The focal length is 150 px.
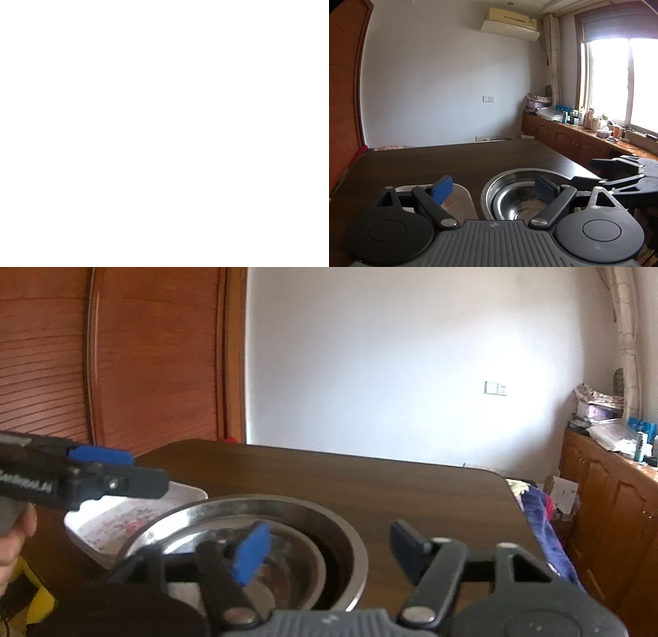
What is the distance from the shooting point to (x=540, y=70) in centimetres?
206.9

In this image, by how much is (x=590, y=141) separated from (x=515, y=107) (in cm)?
125.4

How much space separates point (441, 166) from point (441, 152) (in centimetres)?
8.5

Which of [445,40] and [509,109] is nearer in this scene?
[445,40]

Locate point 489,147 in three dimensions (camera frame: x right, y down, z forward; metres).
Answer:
(-0.011, 0.016, 0.480)

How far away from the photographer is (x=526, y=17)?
1580 mm

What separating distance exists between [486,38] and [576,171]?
2049mm

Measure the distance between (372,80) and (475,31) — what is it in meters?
1.556

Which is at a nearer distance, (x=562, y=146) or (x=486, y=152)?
(x=486, y=152)

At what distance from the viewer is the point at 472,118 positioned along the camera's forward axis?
2.059m

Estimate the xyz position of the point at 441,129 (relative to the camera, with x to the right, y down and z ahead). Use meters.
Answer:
(-0.684, -0.170, 1.988)

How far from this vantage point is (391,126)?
5.732 ft

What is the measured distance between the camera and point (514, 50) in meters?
1.880

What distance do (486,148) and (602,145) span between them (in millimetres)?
1087

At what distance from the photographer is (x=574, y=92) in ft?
5.407

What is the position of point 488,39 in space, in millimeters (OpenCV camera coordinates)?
(-54, -1408, 1743)

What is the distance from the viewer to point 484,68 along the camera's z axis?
6.141ft

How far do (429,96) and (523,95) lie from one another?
52.31 inches

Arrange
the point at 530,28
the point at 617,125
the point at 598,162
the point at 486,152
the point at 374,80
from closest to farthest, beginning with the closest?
the point at 598,162 < the point at 486,152 < the point at 617,125 < the point at 374,80 < the point at 530,28

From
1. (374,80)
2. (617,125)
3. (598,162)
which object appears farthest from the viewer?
(374,80)

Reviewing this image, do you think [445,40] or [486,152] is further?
[445,40]

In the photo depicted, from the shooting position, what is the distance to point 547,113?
1789mm

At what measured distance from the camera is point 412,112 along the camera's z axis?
1.793 m
